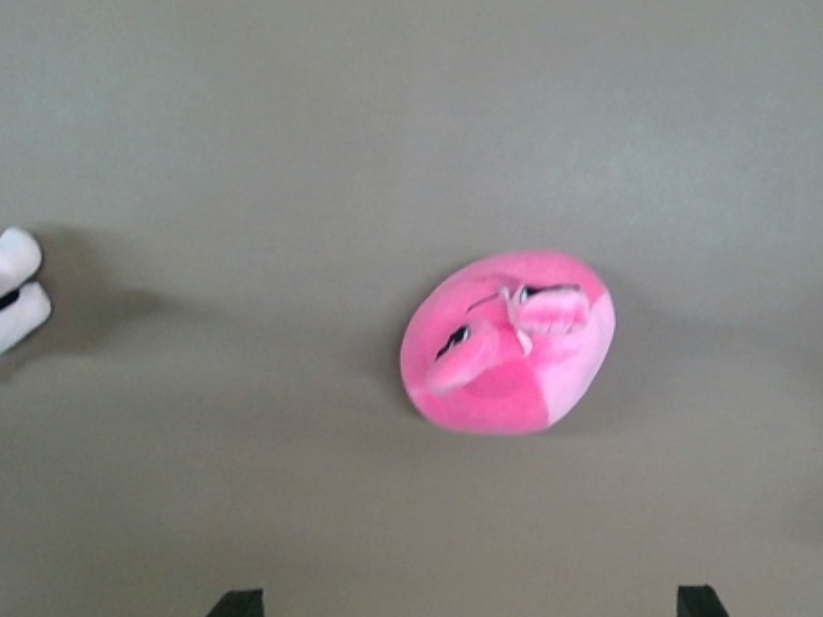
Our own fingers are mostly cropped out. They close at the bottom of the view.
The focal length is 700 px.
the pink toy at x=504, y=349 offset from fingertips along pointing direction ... 36.1 centimeters.
